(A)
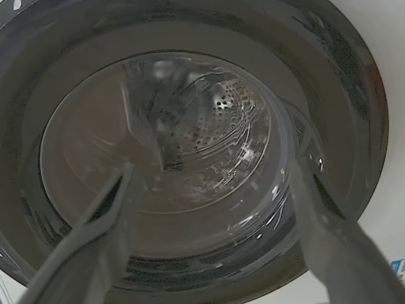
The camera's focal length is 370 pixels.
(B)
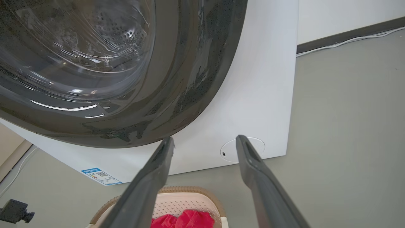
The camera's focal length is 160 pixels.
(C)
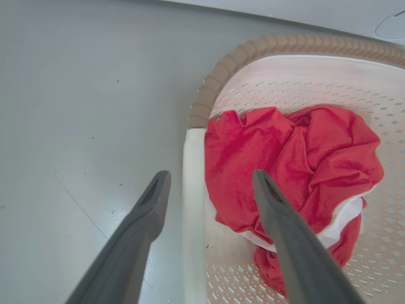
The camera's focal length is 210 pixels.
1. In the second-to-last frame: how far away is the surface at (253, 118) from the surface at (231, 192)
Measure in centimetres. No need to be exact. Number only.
22
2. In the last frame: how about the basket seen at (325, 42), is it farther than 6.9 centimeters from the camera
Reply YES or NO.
YES
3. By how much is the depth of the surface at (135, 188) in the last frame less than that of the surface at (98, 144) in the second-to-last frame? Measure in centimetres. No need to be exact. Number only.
6
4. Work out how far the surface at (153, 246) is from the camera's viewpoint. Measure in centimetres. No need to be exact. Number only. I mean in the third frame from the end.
53
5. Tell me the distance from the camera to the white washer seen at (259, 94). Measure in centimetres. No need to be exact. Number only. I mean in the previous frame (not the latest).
24
